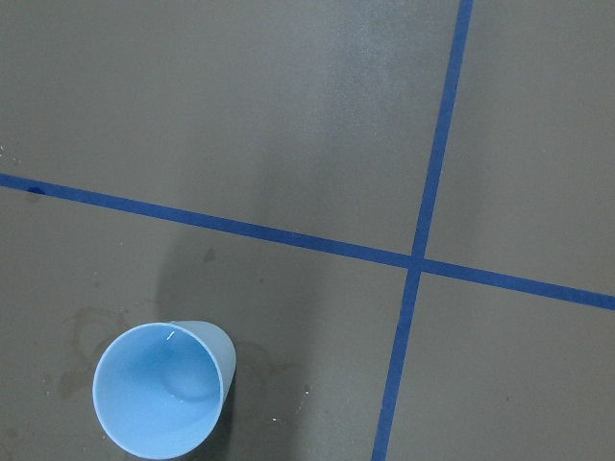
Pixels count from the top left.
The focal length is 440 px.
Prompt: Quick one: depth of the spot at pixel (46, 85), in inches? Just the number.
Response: 14.0

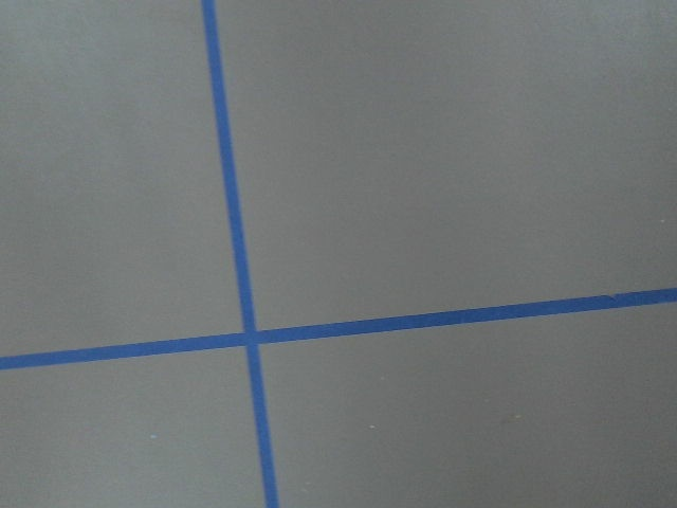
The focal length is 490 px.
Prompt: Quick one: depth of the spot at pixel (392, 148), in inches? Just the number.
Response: 15.5

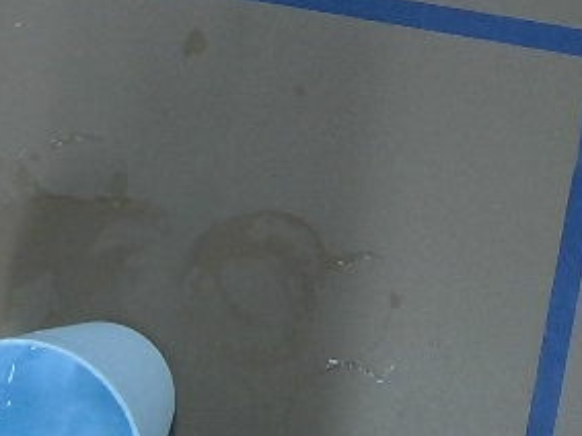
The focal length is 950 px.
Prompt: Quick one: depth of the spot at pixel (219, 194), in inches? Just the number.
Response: 14.4

